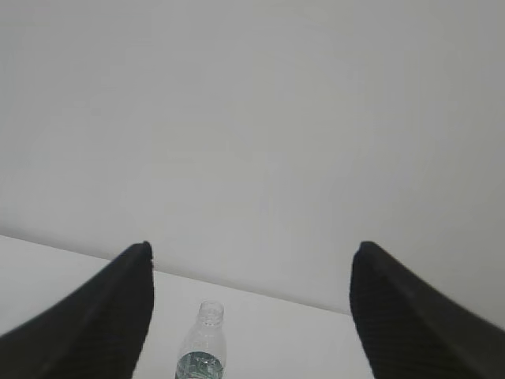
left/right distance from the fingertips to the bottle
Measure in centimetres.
5.4 left
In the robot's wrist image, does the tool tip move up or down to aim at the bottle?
down
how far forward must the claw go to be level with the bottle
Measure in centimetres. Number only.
23.4
